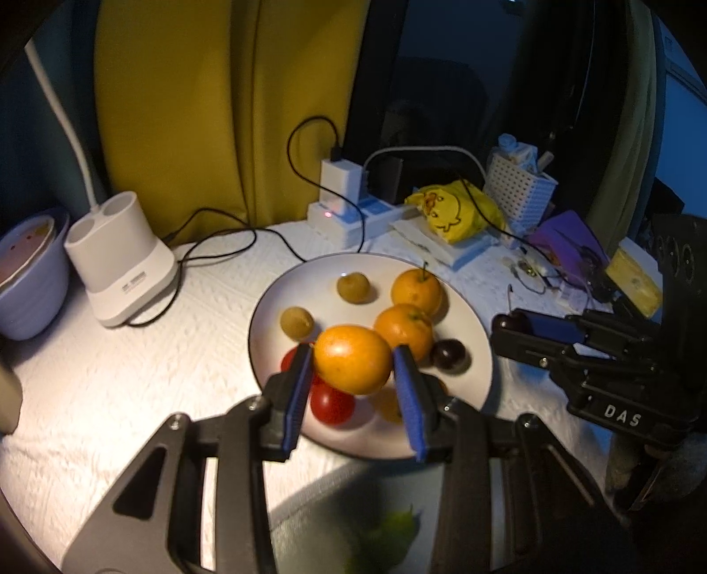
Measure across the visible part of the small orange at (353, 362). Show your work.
Physical size ~ 3.1 cm
Edge pixels: (353, 325), (353, 394)
Size in the image = 394 - 325 = 69 px
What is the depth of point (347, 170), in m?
0.268
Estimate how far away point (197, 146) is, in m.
0.201
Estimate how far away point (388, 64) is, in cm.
27.6
